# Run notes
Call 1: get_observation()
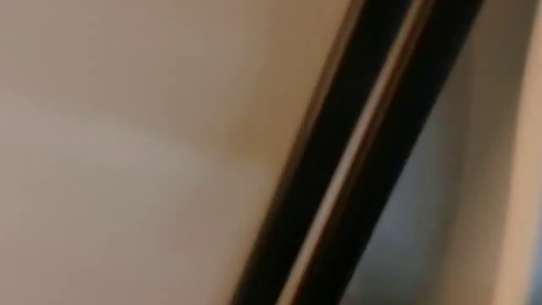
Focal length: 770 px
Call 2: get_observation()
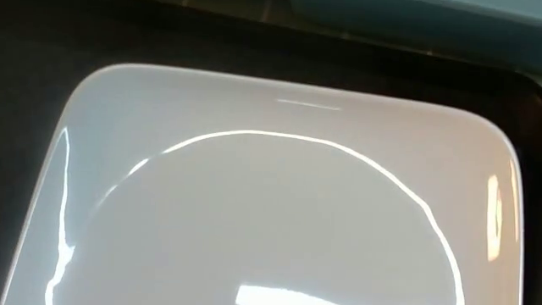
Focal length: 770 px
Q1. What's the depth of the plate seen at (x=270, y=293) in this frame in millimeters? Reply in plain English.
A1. From the viewpoint of this photo, the plate seen at (x=270, y=293) is 370 mm away.

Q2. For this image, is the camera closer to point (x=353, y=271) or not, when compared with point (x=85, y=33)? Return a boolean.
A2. True

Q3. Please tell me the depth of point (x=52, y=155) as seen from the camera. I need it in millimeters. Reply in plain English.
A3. From the lens, point (x=52, y=155) is about 382 mm away.

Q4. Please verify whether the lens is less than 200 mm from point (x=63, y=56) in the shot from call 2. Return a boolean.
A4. False

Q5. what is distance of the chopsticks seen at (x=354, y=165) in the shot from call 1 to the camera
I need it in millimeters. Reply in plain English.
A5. The chopsticks seen at (x=354, y=165) in the shot from call 1 sits 108 mm from the camera.

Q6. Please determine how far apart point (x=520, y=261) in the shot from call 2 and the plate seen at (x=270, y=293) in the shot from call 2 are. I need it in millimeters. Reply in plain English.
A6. Point (x=520, y=261) in the shot from call 2 and the plate seen at (x=270, y=293) in the shot from call 2 are 121 mm apart.

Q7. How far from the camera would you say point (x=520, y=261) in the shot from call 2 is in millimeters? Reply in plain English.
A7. The camera's distance to point (x=520, y=261) in the shot from call 2 comes out to 370 mm.

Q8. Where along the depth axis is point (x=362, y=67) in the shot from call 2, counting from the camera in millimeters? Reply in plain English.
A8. From the lens, point (x=362, y=67) in the shot from call 2 is about 421 mm away.

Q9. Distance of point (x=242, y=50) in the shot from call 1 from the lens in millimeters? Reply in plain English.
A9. The camera sees point (x=242, y=50) in the shot from call 1 at a depth of 105 mm.

